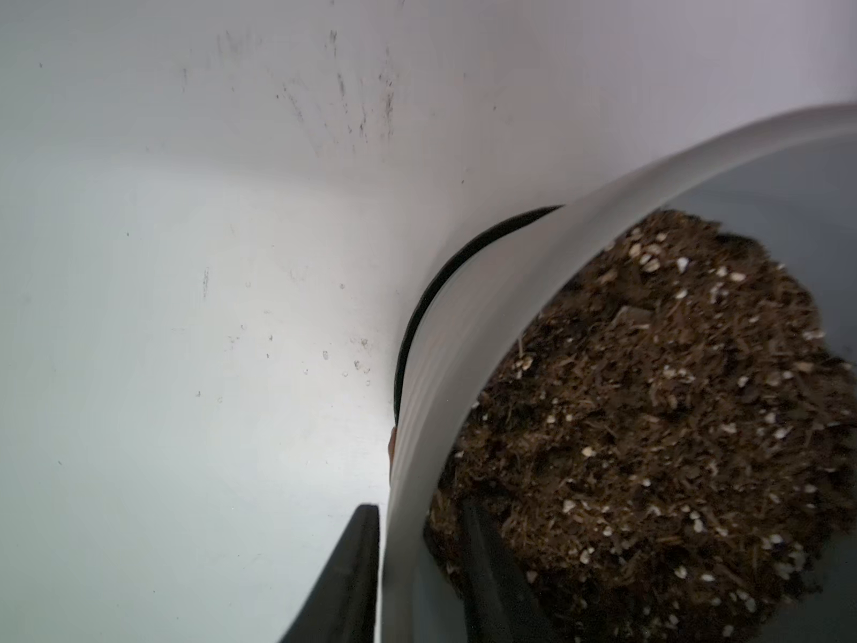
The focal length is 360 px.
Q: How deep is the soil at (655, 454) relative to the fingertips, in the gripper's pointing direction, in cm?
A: approximately 4.7 centimeters
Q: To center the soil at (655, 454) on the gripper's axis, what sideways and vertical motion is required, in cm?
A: right 9.7 centimeters, then down 2.7 centimeters
